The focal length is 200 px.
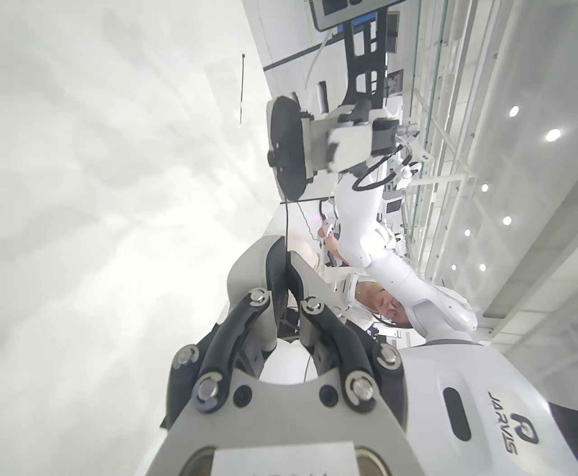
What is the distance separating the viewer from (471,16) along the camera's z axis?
298.5cm

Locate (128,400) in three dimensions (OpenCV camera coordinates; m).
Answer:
(-0.167, 0.173, 0.217)

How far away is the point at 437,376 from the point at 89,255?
54.2 cm

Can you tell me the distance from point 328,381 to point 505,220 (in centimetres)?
469.3

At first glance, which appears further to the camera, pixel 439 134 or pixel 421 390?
pixel 439 134

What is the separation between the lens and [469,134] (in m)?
3.651

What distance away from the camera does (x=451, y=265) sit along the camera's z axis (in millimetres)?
4441

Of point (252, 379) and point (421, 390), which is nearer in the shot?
point (252, 379)

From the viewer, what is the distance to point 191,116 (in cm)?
30.3

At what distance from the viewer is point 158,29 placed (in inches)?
10.00

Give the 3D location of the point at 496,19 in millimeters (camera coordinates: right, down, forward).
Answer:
(2942, -3078, 2756)

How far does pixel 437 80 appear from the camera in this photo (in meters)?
3.727

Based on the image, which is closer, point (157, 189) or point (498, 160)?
point (157, 189)

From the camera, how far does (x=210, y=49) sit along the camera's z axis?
34.0 cm

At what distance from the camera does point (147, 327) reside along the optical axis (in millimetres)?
238

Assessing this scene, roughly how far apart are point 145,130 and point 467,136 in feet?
17.251

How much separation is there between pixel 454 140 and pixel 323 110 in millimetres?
4395
